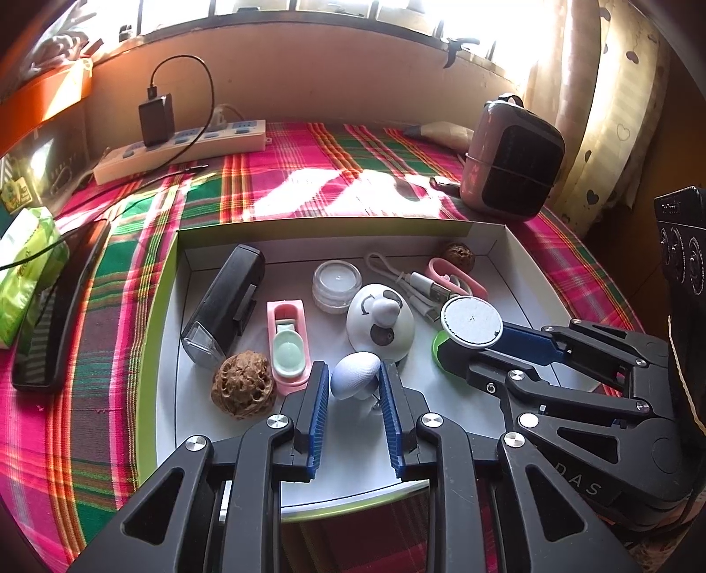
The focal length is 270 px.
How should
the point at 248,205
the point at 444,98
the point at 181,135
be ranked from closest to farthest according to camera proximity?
1. the point at 248,205
2. the point at 181,135
3. the point at 444,98

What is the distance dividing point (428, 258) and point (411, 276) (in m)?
0.045

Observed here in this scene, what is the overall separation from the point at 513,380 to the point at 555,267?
0.233 meters

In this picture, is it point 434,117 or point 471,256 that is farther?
point 434,117

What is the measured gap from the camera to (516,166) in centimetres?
21.7

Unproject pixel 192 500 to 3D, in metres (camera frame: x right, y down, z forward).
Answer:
(-0.038, 0.048, 0.043)

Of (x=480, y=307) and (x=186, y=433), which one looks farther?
(x=480, y=307)

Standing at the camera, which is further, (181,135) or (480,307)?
(181,135)

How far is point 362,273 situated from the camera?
0.586 ft

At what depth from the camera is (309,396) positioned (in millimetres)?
92

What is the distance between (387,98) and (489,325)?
484 mm

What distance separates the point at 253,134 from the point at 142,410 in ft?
1.043

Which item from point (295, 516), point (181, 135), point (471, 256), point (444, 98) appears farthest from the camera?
point (444, 98)

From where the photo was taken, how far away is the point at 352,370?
0.111m

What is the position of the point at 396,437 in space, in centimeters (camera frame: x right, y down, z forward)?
(1.3, 4.1, 7.3)

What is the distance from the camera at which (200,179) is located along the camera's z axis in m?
0.232

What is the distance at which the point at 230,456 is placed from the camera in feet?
0.213

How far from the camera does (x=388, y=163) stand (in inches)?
12.49

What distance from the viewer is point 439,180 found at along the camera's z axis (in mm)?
293

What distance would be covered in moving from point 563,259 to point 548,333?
22.0 centimetres

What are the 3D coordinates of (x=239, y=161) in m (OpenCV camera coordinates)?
(-0.131, -0.161, 0.267)

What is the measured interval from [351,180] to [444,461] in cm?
26.7

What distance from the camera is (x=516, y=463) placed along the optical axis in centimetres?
5.4
